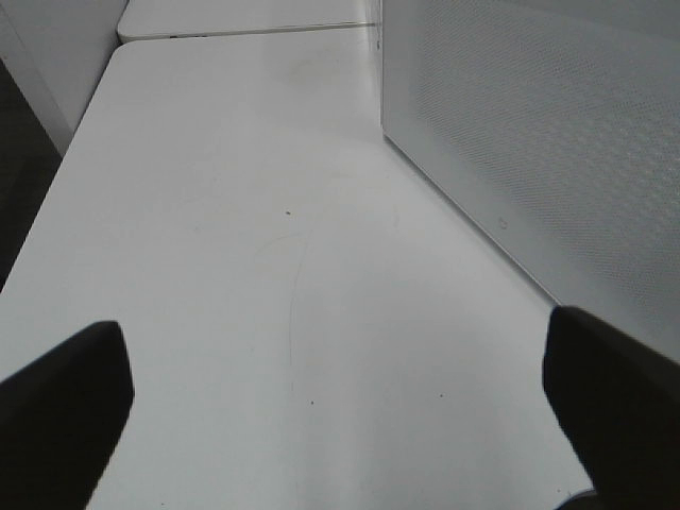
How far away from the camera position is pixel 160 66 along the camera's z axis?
674 millimetres

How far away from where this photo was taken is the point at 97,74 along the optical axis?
0.660 m

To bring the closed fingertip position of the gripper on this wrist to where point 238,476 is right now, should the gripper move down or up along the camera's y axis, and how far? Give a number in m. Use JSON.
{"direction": "down", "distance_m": 0.128}

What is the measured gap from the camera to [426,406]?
1.203 feet

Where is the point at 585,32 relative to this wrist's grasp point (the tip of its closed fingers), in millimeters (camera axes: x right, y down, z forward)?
(132, -138, 161)

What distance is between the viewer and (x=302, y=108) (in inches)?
23.60

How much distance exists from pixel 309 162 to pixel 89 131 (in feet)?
0.851

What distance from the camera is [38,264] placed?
0.472m

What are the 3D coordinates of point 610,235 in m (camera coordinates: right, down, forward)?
(0.168, 0.002, 0.326)

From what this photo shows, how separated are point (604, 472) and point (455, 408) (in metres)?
0.277

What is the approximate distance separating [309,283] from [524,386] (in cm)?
18.2

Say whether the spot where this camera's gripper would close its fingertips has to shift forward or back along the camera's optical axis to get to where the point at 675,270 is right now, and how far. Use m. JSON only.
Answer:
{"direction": "forward", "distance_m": 0.172}

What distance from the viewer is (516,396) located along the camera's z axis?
368mm

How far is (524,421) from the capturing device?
0.357 metres

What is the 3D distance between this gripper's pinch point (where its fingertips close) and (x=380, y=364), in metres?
0.278

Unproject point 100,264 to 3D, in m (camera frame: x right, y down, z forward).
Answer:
(-0.211, 0.029, 0.468)

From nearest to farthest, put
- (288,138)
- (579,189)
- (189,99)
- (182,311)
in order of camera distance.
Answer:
(579,189)
(182,311)
(288,138)
(189,99)

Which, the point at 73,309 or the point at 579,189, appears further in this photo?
the point at 73,309

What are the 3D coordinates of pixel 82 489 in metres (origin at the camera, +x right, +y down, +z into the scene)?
(-0.049, 0.049, 0.101)

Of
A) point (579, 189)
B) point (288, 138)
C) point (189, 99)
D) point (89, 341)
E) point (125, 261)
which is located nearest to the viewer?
point (89, 341)

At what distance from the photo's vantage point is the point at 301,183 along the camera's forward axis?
20.52 inches

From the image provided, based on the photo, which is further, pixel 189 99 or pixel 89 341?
pixel 189 99

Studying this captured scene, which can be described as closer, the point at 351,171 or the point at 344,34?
the point at 351,171

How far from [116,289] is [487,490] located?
32.6 centimetres

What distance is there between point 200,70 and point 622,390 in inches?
25.75

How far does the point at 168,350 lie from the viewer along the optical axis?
16.07 inches

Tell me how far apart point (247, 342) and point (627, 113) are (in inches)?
11.73
